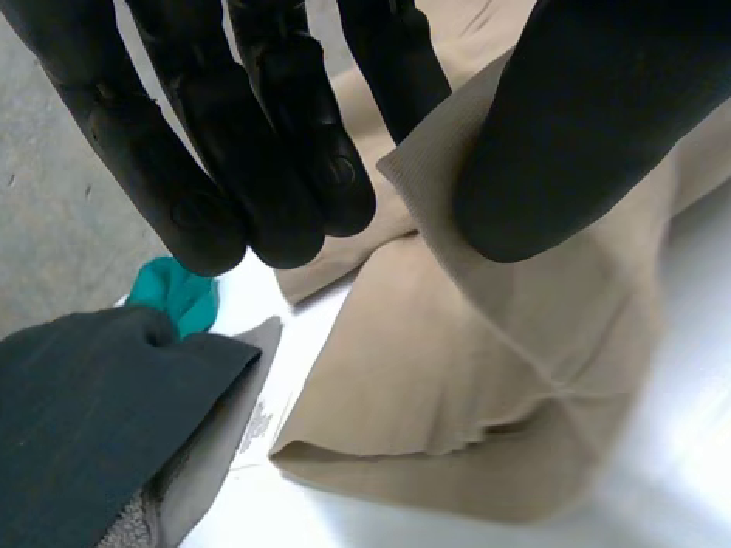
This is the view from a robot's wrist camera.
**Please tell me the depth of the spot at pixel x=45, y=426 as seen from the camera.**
29.7 cm

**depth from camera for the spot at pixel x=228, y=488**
28.2 cm

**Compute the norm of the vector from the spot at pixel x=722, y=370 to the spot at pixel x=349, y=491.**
13.9 cm

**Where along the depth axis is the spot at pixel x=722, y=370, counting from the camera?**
19.0 cm

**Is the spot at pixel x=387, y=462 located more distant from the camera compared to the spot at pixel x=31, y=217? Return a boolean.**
false

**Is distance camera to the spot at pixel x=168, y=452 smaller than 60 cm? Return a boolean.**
true

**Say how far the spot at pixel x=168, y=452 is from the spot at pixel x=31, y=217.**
41.6 cm

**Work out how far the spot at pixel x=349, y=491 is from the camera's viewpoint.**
23.8 cm

